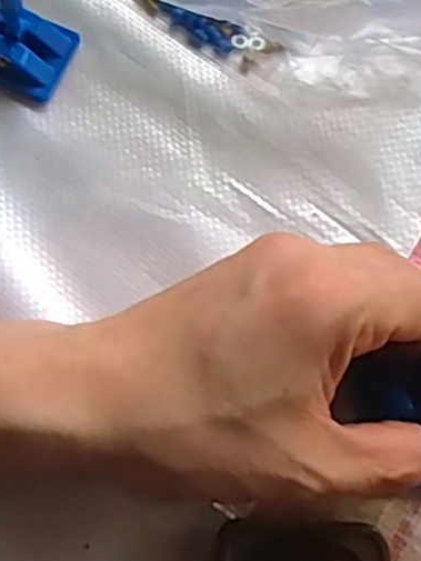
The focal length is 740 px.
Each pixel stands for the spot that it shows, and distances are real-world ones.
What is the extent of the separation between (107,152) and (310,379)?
12.9cm

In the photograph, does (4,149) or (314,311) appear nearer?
(314,311)

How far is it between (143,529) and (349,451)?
80 millimetres

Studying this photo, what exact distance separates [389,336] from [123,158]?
0.418 ft

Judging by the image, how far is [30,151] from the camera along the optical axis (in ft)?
0.959

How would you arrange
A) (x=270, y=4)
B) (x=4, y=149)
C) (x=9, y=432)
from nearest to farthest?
(x=9, y=432), (x=270, y=4), (x=4, y=149)

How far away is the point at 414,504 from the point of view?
0.946 feet

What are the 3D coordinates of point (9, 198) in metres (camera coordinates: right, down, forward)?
(-0.080, -0.033, 0.286)

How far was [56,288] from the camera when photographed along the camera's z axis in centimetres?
28.1

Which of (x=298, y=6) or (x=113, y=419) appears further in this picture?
(x=298, y=6)

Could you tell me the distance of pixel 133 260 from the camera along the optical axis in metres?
0.289

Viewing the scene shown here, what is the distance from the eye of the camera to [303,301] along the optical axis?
0.215m

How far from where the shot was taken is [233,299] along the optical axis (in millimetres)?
221

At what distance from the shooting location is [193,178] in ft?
0.981

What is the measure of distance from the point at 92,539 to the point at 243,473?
72mm

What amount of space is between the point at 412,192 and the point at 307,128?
0.050 meters

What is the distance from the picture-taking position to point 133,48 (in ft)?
1.004

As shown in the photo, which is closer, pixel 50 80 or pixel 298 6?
pixel 298 6

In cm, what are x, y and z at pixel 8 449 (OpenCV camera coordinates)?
(-6.0, 4.9, 22.0)

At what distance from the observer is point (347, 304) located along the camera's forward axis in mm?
217

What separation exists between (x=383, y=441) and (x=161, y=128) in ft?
0.476

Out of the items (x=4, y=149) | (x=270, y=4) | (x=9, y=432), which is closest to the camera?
(x=9, y=432)

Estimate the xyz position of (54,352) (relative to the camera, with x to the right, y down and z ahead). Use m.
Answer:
(-0.048, 0.022, 0.227)
